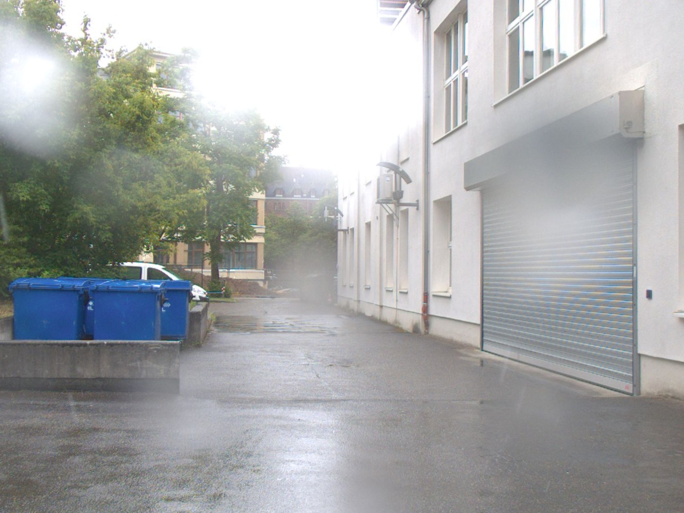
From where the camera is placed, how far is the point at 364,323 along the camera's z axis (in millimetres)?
25168

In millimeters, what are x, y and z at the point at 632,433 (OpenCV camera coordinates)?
(2690, 1565, 7577)

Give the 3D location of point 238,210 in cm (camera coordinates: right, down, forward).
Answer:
(-588, -249, 4550)

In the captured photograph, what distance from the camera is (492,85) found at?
54.0 ft

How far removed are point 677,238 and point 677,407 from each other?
6.49ft

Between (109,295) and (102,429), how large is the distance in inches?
218

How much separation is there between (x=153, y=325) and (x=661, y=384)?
7.92 m

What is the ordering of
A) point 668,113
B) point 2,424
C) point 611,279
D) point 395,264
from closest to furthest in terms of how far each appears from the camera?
point 2,424 < point 668,113 < point 611,279 < point 395,264

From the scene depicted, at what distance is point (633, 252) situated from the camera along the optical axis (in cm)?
1074

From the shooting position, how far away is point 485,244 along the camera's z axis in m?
16.8

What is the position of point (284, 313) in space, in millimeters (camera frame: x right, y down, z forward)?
(-2241, 2122, 30939)

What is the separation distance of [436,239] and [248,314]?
11.9 m

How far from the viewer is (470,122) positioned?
17754mm

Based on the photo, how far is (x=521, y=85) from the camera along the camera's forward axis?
610 inches

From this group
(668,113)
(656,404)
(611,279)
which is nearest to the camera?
(656,404)

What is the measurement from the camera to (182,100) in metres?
48.4

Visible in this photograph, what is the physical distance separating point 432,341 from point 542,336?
5156mm

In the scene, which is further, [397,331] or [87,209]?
[397,331]

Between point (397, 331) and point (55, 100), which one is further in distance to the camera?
point (397, 331)

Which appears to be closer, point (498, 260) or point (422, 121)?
point (498, 260)

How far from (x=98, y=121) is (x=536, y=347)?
1070cm

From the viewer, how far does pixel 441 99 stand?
20.9 meters

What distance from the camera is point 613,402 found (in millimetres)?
9400
